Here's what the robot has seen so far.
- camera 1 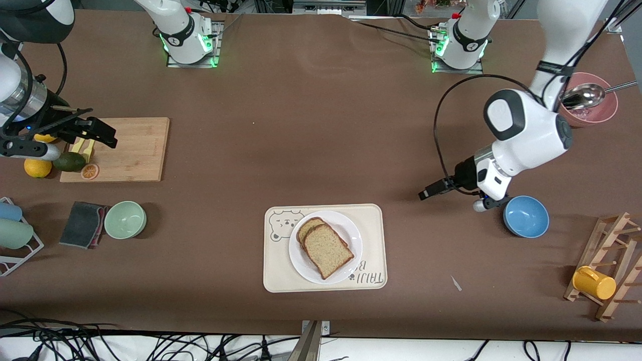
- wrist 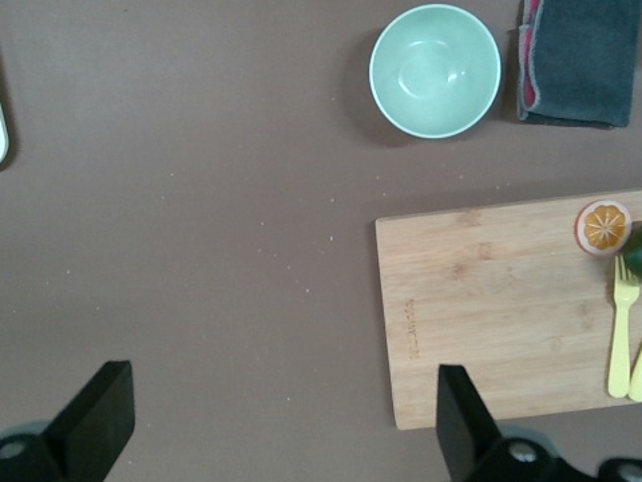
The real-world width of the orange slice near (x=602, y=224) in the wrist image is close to 0.059 m.
